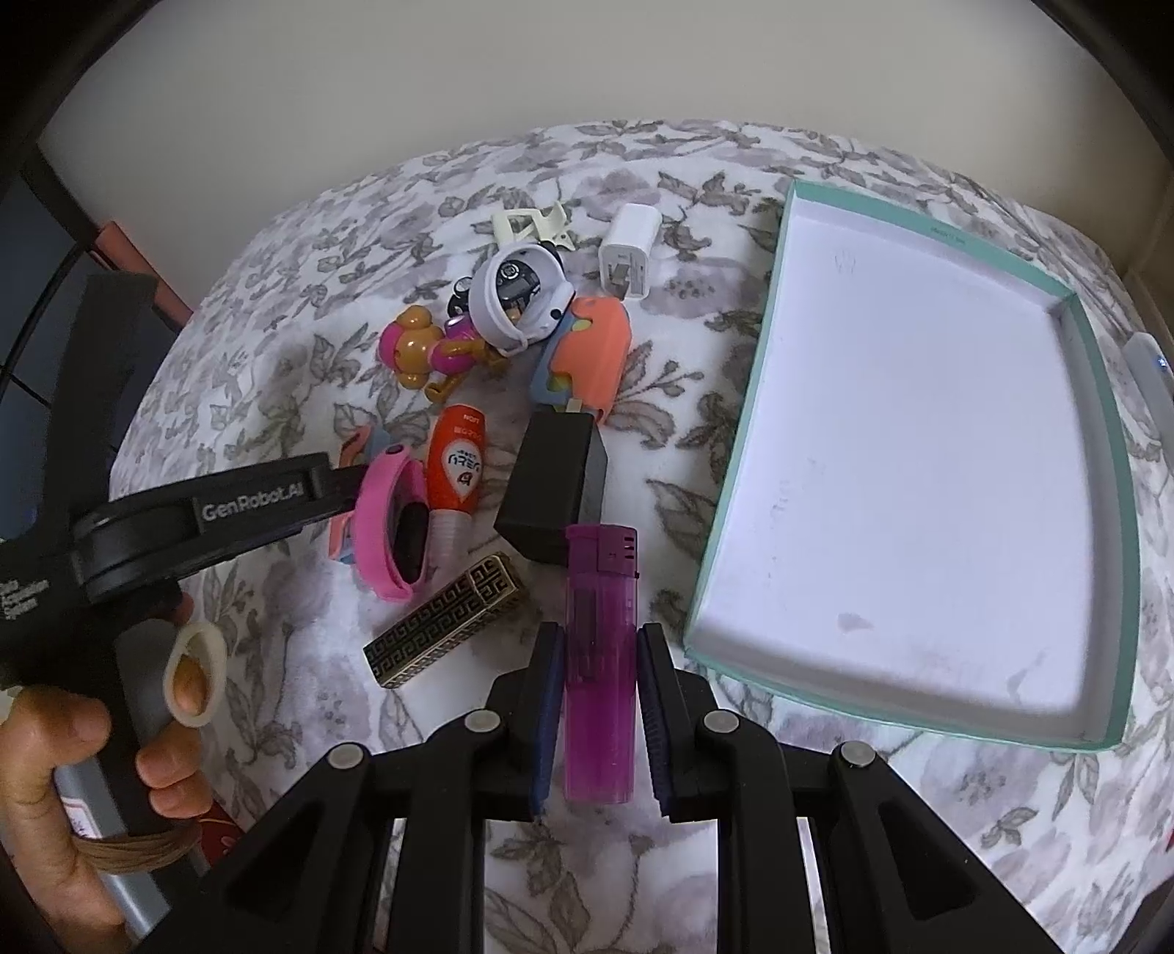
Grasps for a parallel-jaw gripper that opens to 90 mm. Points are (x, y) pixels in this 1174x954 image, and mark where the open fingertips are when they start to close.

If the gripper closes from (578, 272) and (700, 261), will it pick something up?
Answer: Yes

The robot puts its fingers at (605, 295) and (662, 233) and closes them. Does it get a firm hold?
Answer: Yes

